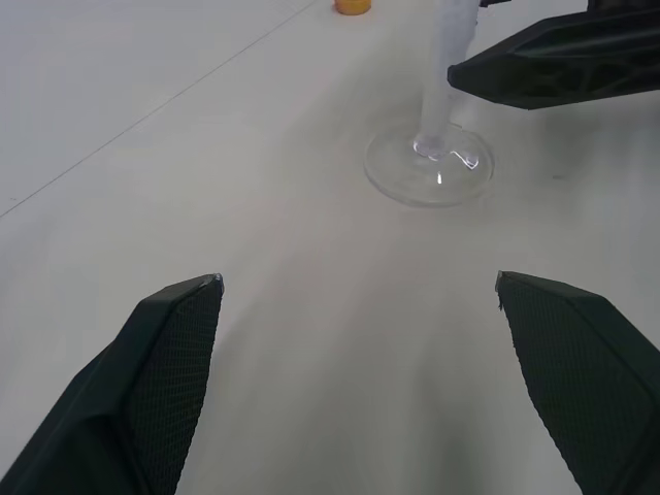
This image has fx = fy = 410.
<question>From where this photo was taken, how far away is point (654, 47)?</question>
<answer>Around 116mm.</answer>
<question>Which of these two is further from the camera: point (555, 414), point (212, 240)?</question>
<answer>I think point (212, 240).</answer>
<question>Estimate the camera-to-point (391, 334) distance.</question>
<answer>Its depth is about 159mm.</answer>
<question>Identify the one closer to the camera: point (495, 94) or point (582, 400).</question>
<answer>It looks like point (582, 400) is nearer.</answer>
